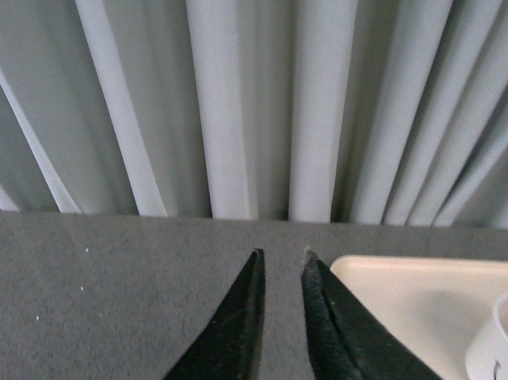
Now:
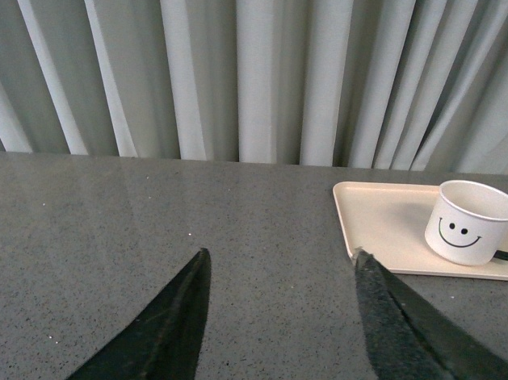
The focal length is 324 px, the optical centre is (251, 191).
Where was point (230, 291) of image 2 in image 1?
out of view
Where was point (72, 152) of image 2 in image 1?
[1, 208]
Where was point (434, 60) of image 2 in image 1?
[471, 92]
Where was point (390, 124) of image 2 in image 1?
[407, 174]
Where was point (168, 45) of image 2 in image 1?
[97, 78]
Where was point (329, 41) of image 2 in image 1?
[322, 68]
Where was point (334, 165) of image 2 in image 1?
[333, 218]
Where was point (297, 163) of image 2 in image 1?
[286, 215]
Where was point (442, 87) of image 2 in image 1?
[481, 127]
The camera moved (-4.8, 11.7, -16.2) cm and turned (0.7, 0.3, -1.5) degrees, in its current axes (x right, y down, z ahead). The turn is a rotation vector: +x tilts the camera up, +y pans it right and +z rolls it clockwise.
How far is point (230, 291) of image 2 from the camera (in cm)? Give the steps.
Same point in image 1: out of view, so can't triangulate
Depth ≈ 39.3 cm
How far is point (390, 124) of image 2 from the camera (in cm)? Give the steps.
Same point in image 1: (407, 174)
Lens distortion: small
With the camera's turn undone = (407, 174) rotated by (-0.7, -0.3, 1.5) degrees = (405, 182)
Shift in y = 182 − 124 = 58 px
Pixels from centre = 182 − 191 = -9 px
Depth = (focal length × move down − pixels from centre × move ahead) ÷ shift = (324 × 11.7 − (-9) × (-16.2)) ÷ 58 = (3790.8 − 145.8) ÷ 58 = 3645 ÷ 58 = 62.8 cm
